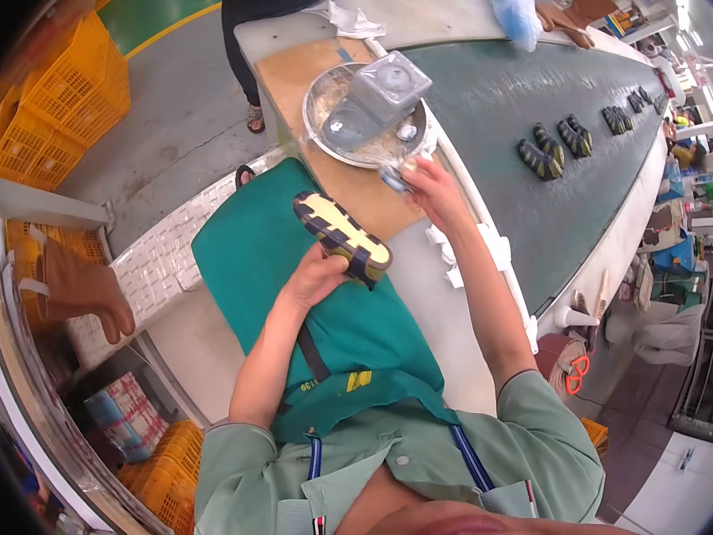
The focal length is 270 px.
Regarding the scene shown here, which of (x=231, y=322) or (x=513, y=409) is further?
(x=231, y=322)

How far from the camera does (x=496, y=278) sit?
1.210 feet

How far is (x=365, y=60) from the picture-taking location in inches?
18.35

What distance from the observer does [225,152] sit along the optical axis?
112.2 centimetres

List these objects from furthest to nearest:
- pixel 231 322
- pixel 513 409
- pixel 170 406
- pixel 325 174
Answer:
pixel 170 406
pixel 231 322
pixel 325 174
pixel 513 409

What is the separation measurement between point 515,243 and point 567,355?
33.8cm

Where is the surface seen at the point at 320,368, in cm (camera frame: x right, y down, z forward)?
(-5.8, 15.5, 40.0)

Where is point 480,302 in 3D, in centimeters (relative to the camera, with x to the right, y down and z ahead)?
(18.4, 5.3, 37.6)

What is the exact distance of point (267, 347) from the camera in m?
0.37

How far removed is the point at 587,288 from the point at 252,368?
96.8cm

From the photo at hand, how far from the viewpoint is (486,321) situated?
1.202ft

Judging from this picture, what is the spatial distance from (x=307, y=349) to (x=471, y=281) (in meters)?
0.28

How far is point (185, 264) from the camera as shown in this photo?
796mm

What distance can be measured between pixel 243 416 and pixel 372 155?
1.587 feet

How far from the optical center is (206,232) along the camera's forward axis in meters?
0.56

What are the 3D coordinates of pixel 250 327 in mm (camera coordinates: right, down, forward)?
(-226, 127, 542)

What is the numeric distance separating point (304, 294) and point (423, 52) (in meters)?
0.68

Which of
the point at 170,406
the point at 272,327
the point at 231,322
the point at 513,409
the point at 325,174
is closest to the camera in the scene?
the point at 513,409

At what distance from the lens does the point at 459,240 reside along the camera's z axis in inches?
15.26

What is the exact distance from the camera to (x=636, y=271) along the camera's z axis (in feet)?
3.82

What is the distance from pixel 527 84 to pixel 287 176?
85.3 cm
